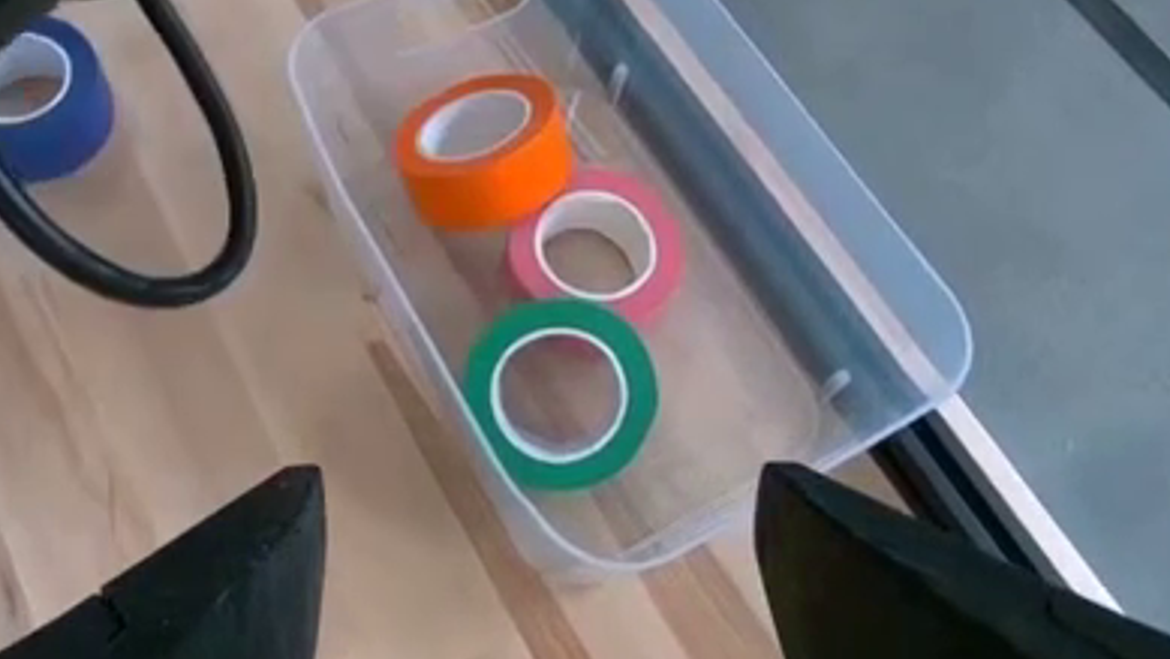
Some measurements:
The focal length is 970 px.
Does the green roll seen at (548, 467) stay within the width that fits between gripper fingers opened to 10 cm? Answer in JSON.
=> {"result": true}
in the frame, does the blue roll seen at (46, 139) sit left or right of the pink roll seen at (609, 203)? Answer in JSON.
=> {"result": "left"}
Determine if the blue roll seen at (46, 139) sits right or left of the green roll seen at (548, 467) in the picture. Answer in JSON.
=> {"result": "left"}
